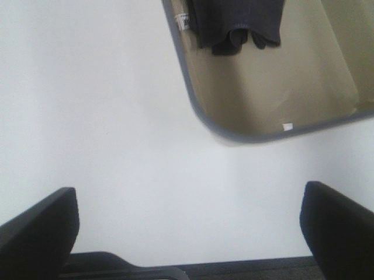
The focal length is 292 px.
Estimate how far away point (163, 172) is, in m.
0.420
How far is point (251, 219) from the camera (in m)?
0.405
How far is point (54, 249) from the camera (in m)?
0.100
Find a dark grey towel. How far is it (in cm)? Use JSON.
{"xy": [236, 24], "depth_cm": 38.7}
